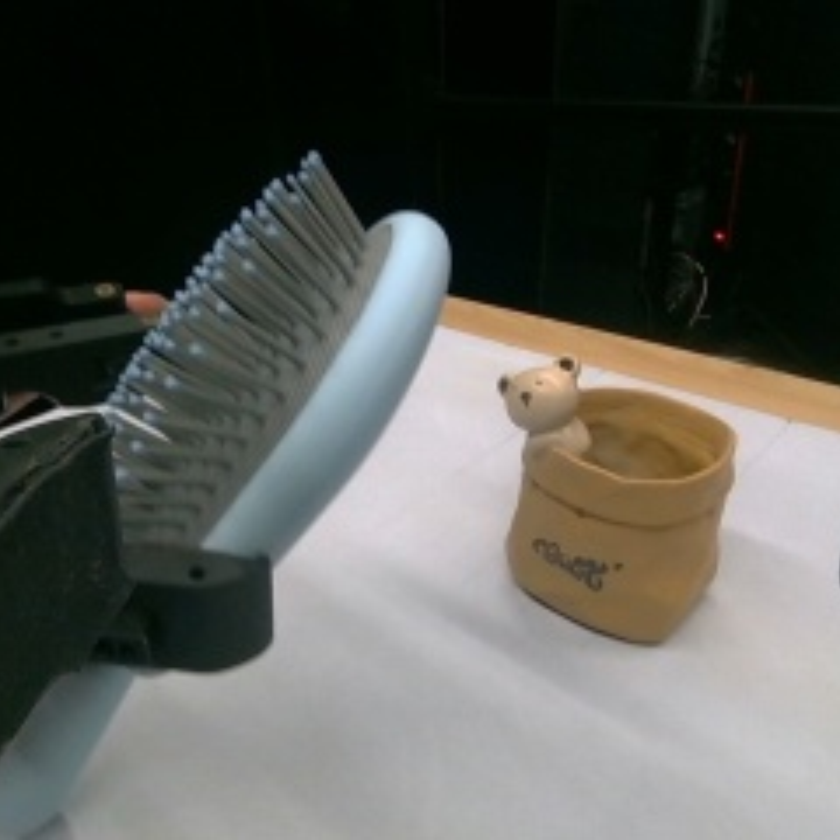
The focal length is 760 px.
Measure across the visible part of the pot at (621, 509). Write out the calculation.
Physical size ≈ 9.6 cm
Edge pixels: (555, 612), (639, 393)
Size in the image = √((639 - 555)² + (612 - 393)²) = 235 px
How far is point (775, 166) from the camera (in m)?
1.739
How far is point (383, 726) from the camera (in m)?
0.270
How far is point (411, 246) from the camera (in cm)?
13.8
